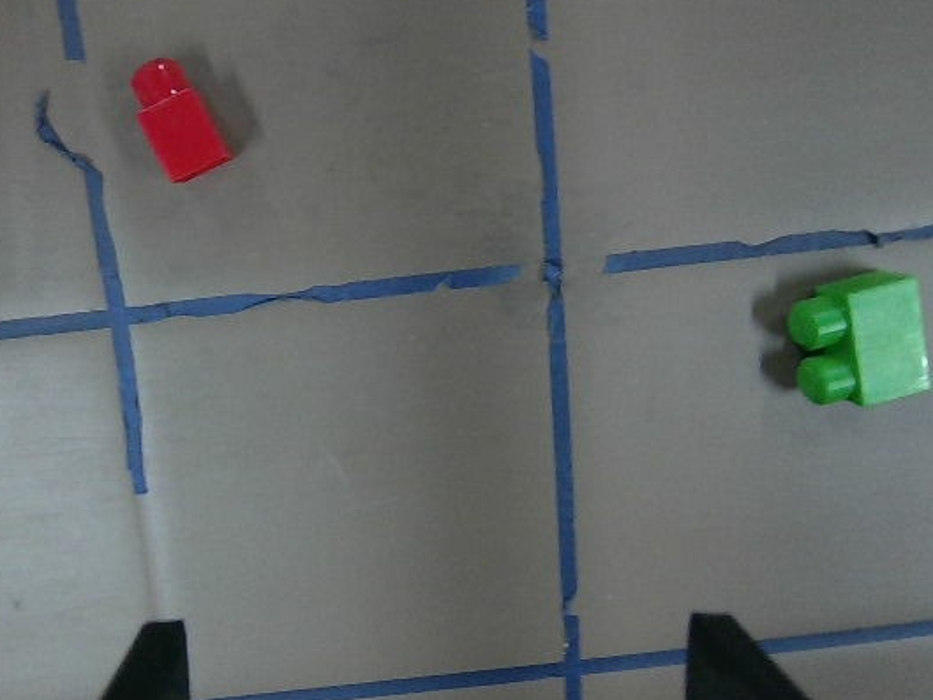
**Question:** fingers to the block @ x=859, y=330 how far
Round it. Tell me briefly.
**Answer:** approx 36 cm

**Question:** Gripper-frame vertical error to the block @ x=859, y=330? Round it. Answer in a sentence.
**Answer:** Shift 4 cm up.

